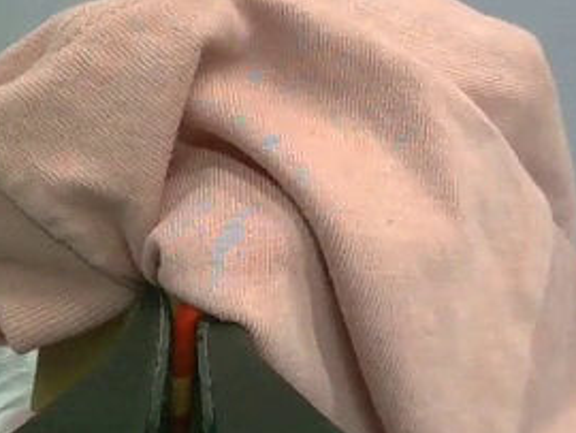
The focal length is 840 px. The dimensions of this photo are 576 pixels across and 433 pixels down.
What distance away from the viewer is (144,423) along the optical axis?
0.279 feet

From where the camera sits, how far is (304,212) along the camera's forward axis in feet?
0.42

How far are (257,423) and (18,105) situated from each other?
0.06 meters

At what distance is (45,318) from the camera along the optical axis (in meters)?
0.14

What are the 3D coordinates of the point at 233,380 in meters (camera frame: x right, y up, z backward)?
(-0.007, -0.019, -0.098)

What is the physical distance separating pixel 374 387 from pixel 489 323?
24mm

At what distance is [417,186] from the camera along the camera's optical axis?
0.13 m

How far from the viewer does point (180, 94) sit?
0.404ft

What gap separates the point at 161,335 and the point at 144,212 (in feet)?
0.07

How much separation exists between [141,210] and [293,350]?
0.100ft

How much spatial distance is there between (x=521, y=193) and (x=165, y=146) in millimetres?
65

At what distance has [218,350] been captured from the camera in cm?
10.8

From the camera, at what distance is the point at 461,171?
136 millimetres

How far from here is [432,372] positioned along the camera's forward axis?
0.13 m

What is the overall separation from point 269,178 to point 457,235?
0.03 meters

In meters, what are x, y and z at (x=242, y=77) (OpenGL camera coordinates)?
(-0.007, 0.022, -0.131)

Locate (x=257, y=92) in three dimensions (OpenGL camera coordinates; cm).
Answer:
(-0.5, 1.9, -13.1)

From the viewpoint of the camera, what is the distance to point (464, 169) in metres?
0.14
